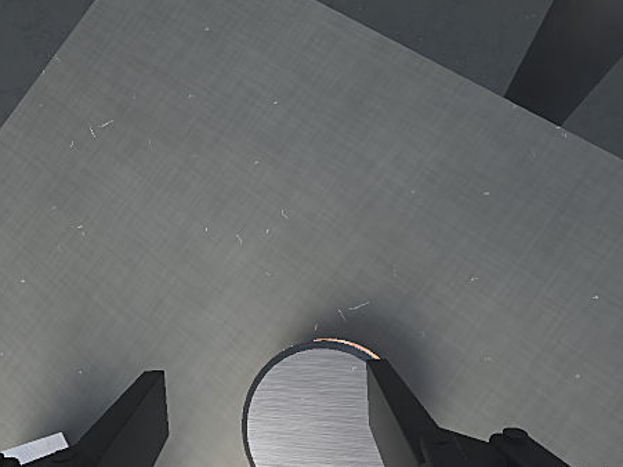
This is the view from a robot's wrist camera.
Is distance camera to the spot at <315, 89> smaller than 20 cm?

no

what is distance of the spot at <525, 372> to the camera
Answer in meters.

0.254

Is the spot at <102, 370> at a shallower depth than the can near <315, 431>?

no

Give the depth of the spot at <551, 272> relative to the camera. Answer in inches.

10.3

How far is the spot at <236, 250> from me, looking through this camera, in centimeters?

29.0

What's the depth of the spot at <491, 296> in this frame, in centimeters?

26.4

